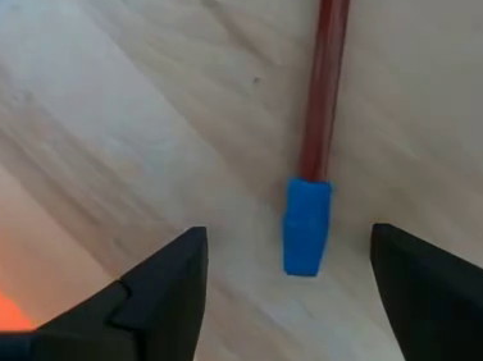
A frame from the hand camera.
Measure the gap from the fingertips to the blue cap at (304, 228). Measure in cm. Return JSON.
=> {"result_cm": 0.5}
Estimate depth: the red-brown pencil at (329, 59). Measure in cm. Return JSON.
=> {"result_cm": 10.3}
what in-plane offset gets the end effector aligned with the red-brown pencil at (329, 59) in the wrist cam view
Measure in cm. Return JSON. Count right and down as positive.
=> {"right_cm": 1.0, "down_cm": -4.5}
